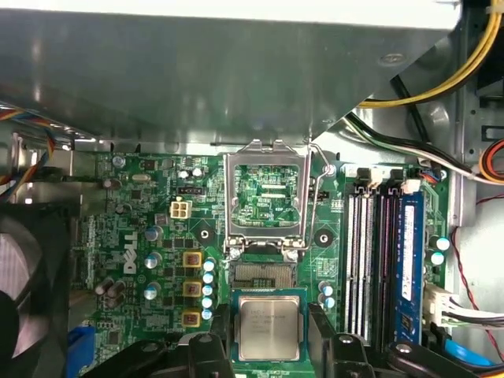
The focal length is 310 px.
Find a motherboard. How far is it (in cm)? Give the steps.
Position in the image: (263, 236)
Edges: (75, 263), (443, 263)
Size in pixels = 443 − 75 = 368 px
Real size ≈ 22.9 cm
Depth = focal length × real size ÷ size in pixels = 310 × 22.9 ÷ 368 = 19.3 cm
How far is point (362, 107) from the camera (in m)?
0.169
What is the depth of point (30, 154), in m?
0.155
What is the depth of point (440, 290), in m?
0.181
